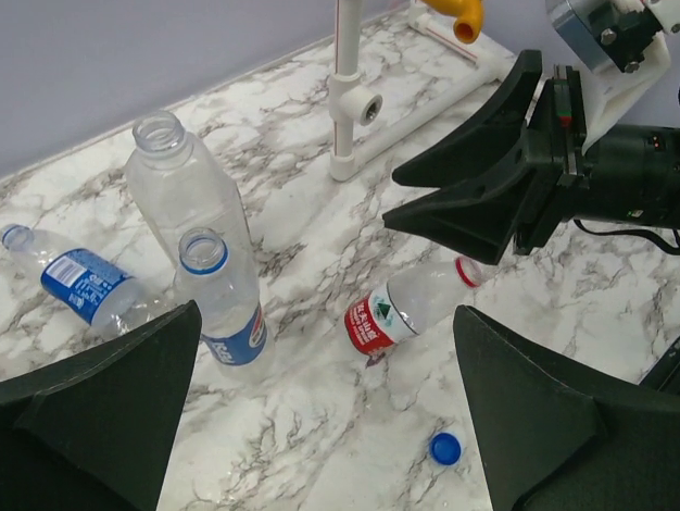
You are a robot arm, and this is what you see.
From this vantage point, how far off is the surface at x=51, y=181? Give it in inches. approximately 23.0 in
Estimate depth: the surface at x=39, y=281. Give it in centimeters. approximately 49.9 cm
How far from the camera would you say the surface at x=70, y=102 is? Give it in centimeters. approximately 58.0 cm
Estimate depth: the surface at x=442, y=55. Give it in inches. approximately 30.3 in
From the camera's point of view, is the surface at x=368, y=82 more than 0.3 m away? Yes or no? yes
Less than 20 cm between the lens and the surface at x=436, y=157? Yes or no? no
